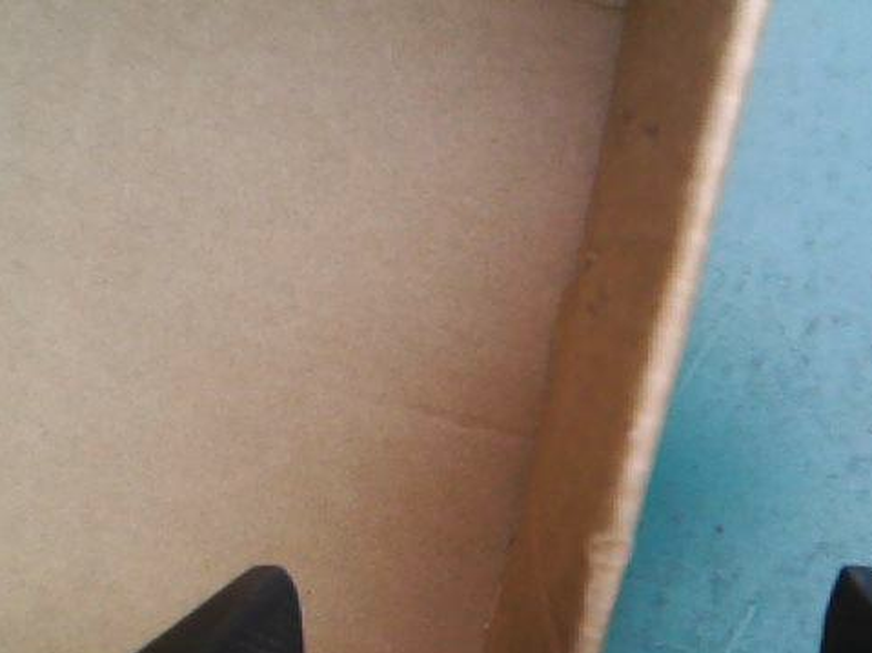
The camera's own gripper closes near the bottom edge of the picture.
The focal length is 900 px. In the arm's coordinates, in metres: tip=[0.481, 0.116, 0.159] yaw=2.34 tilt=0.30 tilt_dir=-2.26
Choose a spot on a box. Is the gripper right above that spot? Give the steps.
Box: pixel (334, 281)
Going straight down, the gripper lands at: (558, 630)
Error right in the picture ~ -0.050 m
Error up in the picture ~ 0.050 m
Picture right, in the arm's axes = (cos(yaw), sin(yaw)) = (cos(2.34), sin(2.34)) = (-0.696, 0.718)
Picture up, in the arm's axes = (-sin(yaw), cos(yaw)) = (-0.718, -0.696)
Move = error right * picture right + error up * picture up = -0.050 * (-0.696, 0.718) + 0.050 * (-0.718, -0.696) = (-0.001, -0.071) m
Goal = tip + move = (0.481, 0.116) + (-0.001, -0.071) = (0.480, 0.045) m
Length of the move = sqrt((-0.001)**2 + (-0.071)**2) = 0.071 m
Lined up (within 0.02 m)? 0.071 >= 0.02, so no
